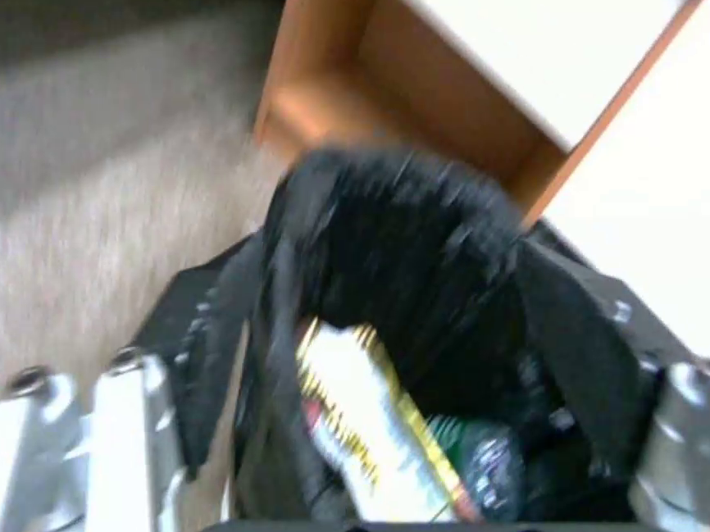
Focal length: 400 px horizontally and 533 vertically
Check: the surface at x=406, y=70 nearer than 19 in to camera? No.
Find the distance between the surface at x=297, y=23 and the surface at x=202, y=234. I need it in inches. That's roughly 10.3 in.
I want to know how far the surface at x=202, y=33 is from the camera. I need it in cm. Looks like 73.8 cm.
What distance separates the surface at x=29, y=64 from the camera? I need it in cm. Approximately 52.9 cm.
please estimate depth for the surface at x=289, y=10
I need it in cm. The surface at x=289, y=10 sits about 55.2 cm away.
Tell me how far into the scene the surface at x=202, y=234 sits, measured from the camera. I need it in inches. It's 20.6 in away.
